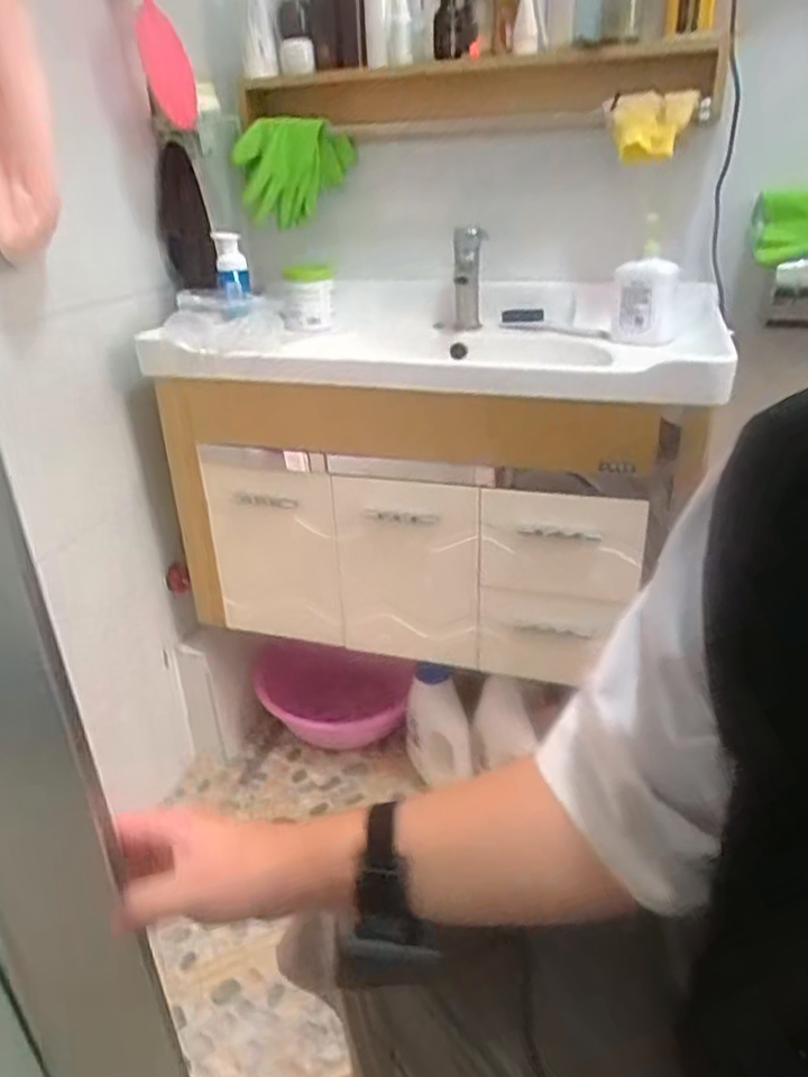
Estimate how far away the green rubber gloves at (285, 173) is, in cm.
121.0
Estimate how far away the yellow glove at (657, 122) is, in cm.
100.7
